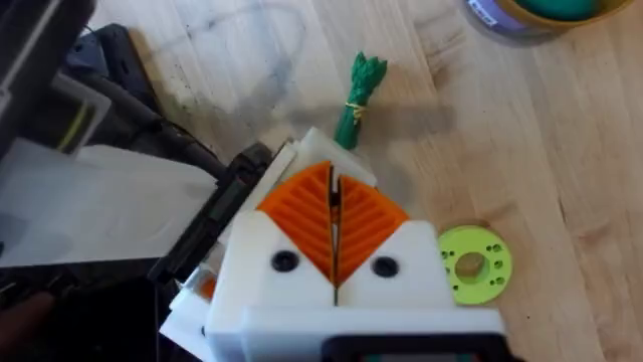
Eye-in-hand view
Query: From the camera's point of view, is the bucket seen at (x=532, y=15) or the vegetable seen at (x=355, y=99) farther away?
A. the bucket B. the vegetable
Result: B
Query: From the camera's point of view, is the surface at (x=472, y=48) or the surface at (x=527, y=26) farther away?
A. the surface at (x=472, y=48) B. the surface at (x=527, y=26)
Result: A
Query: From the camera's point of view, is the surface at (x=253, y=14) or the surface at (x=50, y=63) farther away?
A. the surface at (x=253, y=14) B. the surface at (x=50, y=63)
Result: A
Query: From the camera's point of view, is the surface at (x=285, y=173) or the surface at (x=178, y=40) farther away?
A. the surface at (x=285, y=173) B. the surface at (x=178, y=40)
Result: B
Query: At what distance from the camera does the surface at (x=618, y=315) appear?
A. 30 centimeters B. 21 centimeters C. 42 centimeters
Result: C
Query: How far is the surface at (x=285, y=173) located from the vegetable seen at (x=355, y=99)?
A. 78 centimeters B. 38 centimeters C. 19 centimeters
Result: C
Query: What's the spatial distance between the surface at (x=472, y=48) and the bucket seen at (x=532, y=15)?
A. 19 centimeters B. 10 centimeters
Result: B
